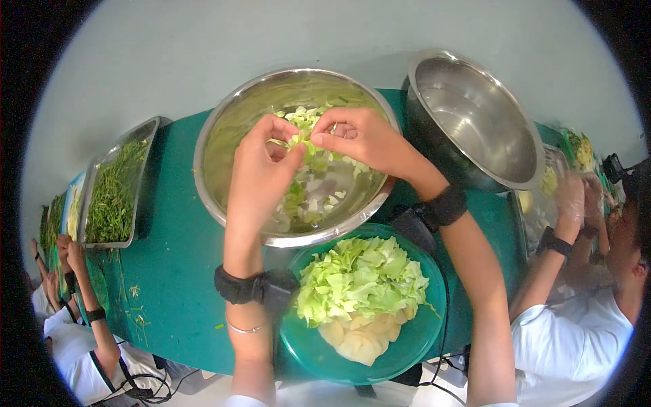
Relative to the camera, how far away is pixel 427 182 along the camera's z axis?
20.7cm

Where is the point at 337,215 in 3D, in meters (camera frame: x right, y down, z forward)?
(0.000, -0.002, 0.326)

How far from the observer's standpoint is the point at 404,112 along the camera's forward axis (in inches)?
11.40

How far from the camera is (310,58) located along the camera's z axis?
364 millimetres

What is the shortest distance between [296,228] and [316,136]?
14.6 centimetres

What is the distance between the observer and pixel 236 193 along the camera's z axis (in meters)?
0.174

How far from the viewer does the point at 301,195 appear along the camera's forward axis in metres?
0.331

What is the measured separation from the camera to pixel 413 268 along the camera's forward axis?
0.273m

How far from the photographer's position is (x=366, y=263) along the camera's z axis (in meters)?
0.273

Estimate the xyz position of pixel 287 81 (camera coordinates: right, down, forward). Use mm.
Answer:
(-85, -230, 296)

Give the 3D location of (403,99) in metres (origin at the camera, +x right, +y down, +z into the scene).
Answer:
(0.107, -0.192, 0.293)

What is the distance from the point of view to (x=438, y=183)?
0.208m

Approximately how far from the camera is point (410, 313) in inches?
11.81
